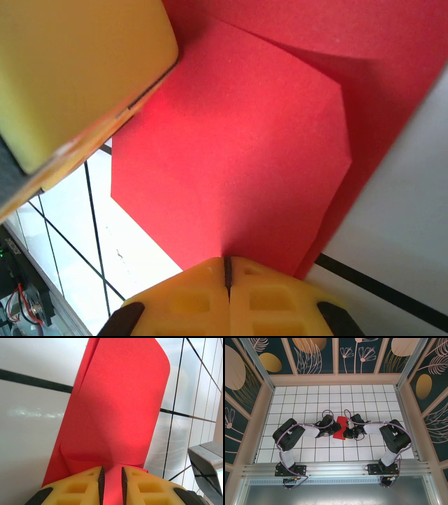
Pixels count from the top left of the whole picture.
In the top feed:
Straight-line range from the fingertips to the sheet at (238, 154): 42mm.
